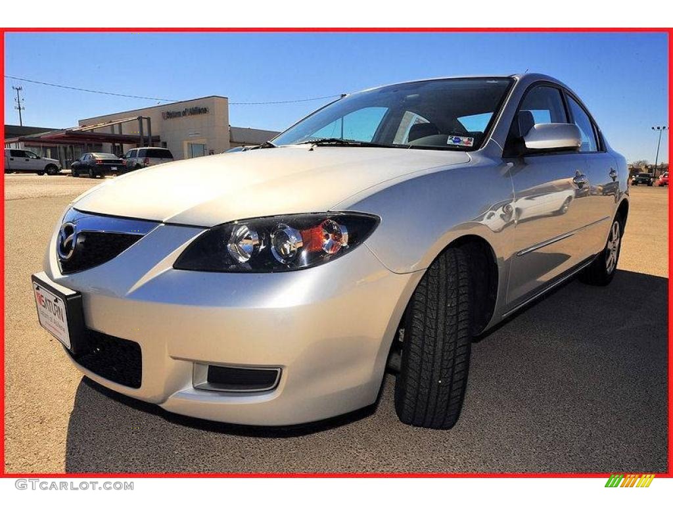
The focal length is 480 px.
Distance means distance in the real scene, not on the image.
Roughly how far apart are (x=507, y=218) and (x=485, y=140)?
41 centimetres

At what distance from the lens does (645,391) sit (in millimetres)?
2326

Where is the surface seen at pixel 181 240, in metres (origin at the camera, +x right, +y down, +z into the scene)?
(-0.49, -0.04, 1.52)

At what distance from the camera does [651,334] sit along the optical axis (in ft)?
10.1

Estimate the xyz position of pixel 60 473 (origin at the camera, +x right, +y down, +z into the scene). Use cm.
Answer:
(-97, 78, 170)

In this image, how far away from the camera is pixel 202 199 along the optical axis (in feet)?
5.40

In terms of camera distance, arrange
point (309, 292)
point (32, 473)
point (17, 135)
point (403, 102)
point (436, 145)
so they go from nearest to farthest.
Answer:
point (309, 292) < point (32, 473) < point (436, 145) < point (403, 102) < point (17, 135)

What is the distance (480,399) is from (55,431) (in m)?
1.81

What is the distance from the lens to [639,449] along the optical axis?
185cm

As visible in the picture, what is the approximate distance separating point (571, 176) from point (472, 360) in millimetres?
1238

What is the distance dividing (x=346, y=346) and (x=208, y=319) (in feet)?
1.37

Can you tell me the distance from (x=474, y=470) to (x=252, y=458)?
0.81 m

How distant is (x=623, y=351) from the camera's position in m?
2.80

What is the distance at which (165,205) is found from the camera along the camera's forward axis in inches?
66.0

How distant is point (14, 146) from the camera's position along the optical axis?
1660 inches

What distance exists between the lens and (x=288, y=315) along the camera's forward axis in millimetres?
1384

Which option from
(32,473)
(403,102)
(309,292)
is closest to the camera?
(309,292)

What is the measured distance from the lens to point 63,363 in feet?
8.33

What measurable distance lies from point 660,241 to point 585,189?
501cm

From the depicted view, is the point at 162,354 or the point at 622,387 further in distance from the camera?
the point at 622,387

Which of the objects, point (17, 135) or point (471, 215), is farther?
point (17, 135)

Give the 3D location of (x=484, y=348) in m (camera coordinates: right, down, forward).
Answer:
(0.87, 0.56, 2.84)

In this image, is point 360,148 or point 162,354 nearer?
point 162,354
